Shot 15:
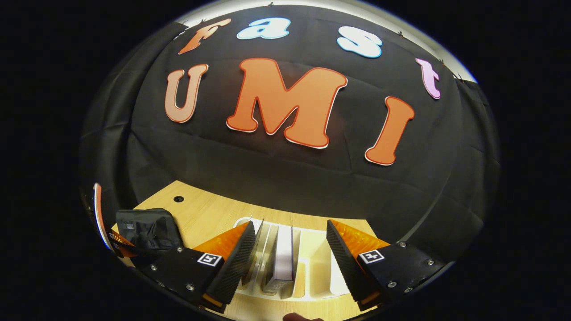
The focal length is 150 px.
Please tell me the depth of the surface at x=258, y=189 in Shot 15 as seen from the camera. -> 0.575 meters.
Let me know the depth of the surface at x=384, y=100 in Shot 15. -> 0.363 meters.
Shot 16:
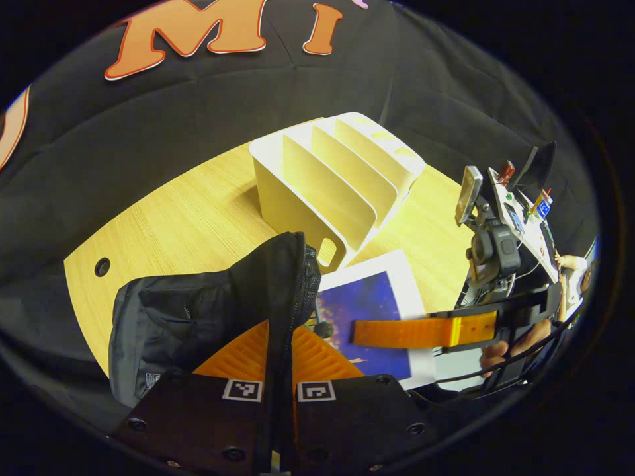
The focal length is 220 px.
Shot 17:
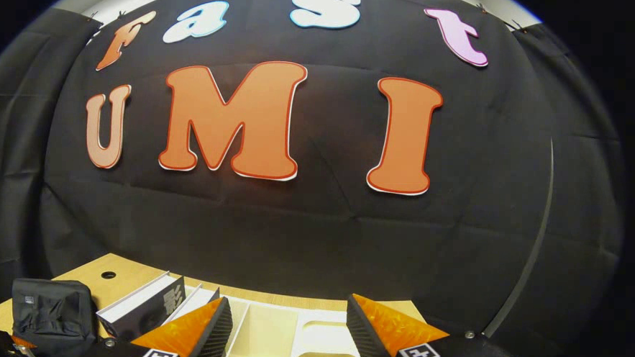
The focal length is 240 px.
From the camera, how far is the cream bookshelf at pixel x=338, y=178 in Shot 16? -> 0.335 meters.
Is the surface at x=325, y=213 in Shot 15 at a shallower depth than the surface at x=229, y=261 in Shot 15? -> No.
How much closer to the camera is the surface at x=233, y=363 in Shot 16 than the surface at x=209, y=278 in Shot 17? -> 0.473 meters.
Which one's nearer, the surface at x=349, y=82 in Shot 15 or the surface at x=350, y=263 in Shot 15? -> The surface at x=350, y=263 in Shot 15.
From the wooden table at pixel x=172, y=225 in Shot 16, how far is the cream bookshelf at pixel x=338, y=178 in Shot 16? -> 0.386 meters.
